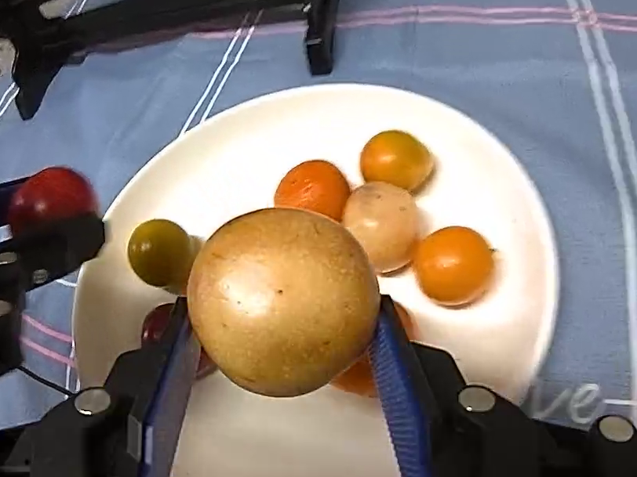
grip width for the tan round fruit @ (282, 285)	4 centimetres
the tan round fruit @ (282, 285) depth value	10 centimetres
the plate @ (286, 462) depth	20 centimetres
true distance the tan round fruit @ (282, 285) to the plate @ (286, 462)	14 centimetres
